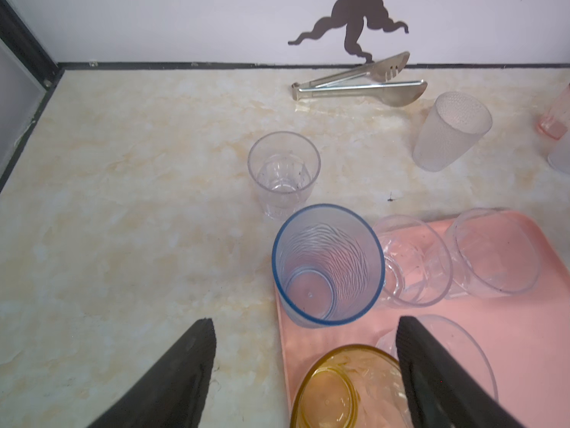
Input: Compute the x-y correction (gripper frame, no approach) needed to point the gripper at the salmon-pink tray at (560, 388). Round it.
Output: Go 28 cm to the right and 22 cm down.
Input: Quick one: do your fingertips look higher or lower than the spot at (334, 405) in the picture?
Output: The fingertips are higher in the picture.
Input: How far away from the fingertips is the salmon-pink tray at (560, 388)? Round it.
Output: Close to 37 cm.
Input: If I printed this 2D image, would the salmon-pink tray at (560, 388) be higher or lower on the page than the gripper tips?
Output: In the 2D image, the salmon-pink tray at (560, 388) appears lower than the gripper tips.
